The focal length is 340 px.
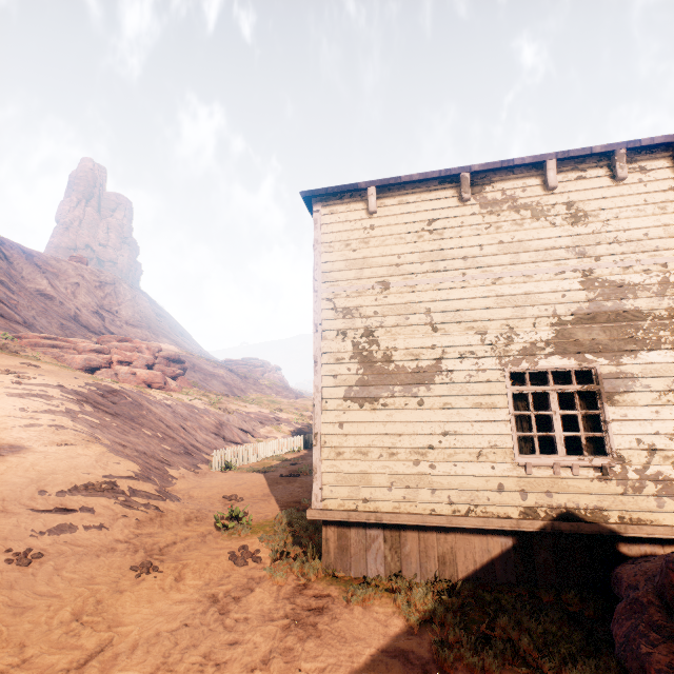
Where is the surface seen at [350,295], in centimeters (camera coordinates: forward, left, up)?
(655, -26, 81)

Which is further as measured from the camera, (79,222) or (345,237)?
(79,222)

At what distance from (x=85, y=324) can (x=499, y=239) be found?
5377 cm

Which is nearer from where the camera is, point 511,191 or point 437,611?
point 437,611

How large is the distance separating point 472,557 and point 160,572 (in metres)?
5.26

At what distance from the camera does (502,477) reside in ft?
17.6

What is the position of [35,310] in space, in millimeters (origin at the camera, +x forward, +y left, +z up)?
(36406, 32595, 2901)

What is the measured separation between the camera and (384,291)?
21.1ft

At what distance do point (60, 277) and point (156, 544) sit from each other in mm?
58993

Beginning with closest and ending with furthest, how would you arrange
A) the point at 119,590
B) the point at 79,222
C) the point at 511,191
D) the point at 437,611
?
1. the point at 437,611
2. the point at 119,590
3. the point at 511,191
4. the point at 79,222

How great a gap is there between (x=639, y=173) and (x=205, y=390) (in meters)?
38.3

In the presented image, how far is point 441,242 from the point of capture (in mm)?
6391

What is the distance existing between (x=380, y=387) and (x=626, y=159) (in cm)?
594

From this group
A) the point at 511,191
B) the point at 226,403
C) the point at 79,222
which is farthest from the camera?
the point at 79,222

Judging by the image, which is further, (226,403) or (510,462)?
(226,403)

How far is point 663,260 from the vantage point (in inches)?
217

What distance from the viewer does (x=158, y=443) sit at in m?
15.3

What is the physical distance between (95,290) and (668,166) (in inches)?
2812

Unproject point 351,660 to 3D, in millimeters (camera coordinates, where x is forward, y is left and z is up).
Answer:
(3744, -158, -3598)

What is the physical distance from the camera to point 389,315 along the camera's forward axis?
6.31 m

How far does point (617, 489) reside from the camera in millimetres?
5012

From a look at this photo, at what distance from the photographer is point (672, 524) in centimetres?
479

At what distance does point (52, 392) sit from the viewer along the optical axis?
46.8 feet
